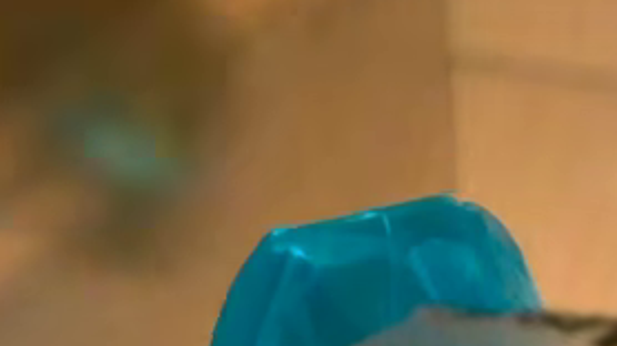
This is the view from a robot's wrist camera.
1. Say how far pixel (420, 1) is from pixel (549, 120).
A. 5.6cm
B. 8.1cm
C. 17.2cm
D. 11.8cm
B. 8.1cm
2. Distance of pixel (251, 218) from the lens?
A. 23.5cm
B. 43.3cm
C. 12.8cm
A. 23.5cm
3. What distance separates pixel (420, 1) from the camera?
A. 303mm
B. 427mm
A. 303mm
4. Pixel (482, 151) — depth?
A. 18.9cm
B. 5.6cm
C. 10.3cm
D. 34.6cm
D. 34.6cm
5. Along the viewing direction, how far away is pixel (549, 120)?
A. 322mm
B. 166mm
A. 322mm
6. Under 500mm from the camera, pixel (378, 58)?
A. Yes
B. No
A. Yes
